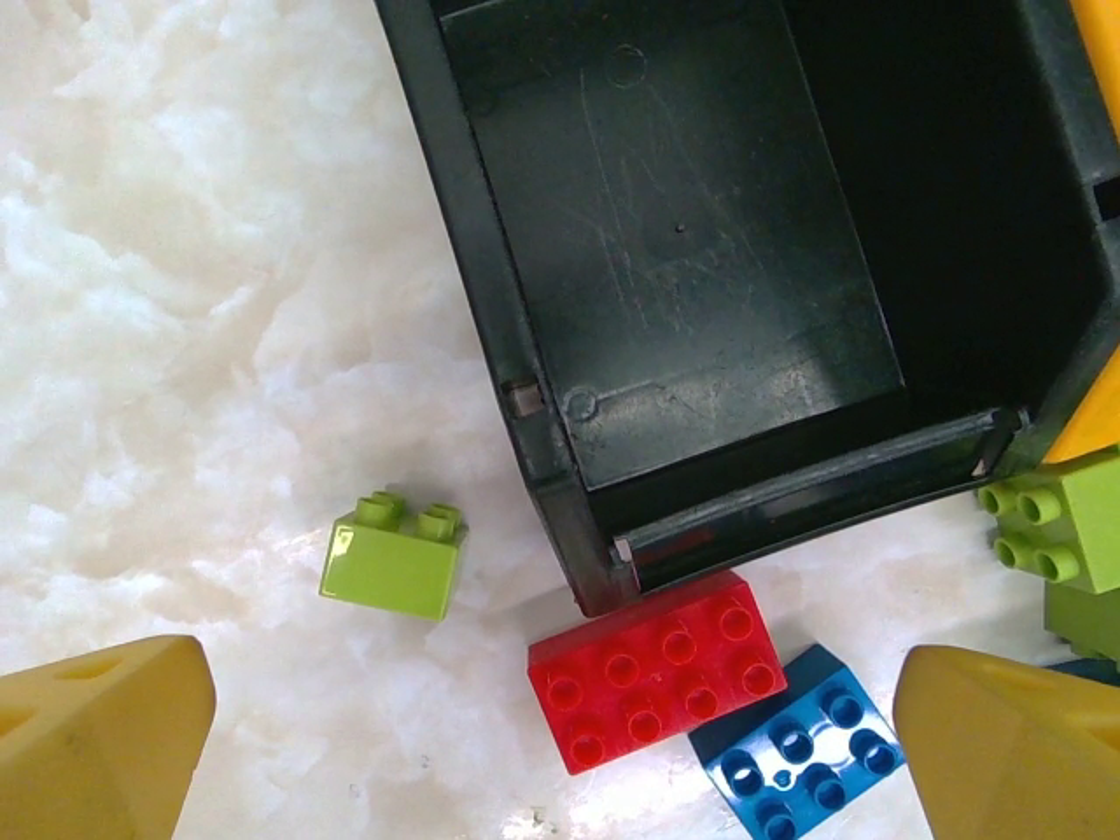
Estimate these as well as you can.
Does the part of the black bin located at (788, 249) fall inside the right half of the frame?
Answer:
yes
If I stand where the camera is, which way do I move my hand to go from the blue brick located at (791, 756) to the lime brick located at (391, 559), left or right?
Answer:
left
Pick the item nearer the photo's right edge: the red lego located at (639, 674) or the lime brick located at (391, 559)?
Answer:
the red lego
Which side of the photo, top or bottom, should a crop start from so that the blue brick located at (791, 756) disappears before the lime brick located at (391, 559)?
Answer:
bottom
